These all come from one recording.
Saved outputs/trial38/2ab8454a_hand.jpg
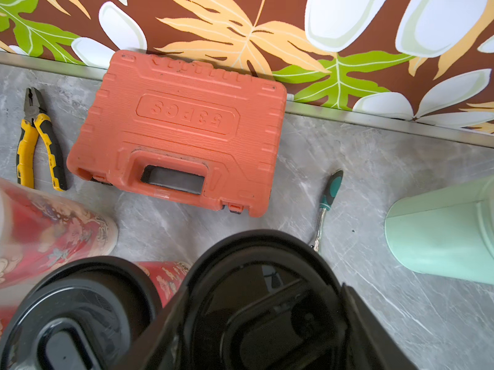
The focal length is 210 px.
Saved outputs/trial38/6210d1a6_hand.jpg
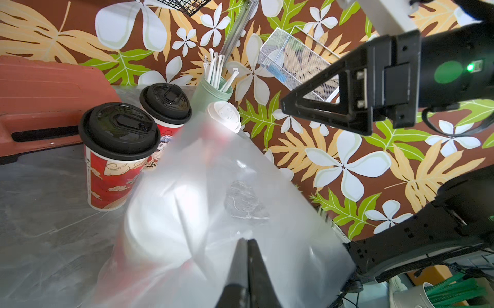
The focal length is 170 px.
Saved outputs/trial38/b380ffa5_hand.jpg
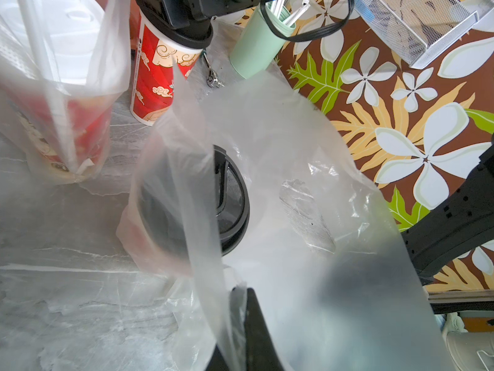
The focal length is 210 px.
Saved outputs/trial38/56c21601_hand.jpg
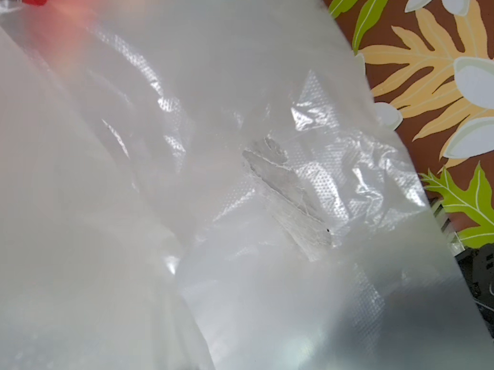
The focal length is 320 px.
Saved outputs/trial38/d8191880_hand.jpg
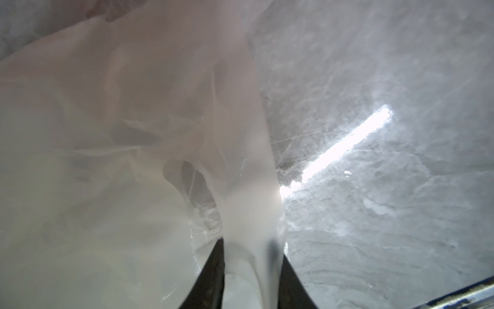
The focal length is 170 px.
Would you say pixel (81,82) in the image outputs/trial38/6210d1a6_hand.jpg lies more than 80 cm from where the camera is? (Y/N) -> N
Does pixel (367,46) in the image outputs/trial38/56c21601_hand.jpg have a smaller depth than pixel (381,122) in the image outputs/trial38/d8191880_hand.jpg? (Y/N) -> N
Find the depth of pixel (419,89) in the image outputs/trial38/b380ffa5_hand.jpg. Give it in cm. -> approx. 55.4 cm
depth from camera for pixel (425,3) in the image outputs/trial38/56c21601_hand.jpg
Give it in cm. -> approx. 63.8 cm
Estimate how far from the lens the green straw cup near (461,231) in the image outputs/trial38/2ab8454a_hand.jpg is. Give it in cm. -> approx. 19.4 cm
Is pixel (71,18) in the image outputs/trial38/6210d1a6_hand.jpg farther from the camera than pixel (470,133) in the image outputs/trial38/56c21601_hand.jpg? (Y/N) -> N
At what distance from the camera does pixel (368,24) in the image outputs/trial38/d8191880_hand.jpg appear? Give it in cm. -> approx. 9.8 cm
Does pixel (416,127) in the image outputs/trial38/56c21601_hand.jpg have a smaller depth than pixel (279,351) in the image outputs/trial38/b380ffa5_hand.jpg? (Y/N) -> N
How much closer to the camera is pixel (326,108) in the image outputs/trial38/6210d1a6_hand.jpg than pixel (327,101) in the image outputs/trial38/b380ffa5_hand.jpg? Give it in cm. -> 55.3 cm
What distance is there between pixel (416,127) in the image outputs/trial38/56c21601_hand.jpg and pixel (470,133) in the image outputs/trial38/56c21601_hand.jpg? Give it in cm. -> approx. 8.5 cm
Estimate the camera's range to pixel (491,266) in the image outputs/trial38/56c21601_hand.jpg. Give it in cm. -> approx. 35.3 cm
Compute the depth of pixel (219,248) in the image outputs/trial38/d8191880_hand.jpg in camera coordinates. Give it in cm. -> approx. 8.6 cm
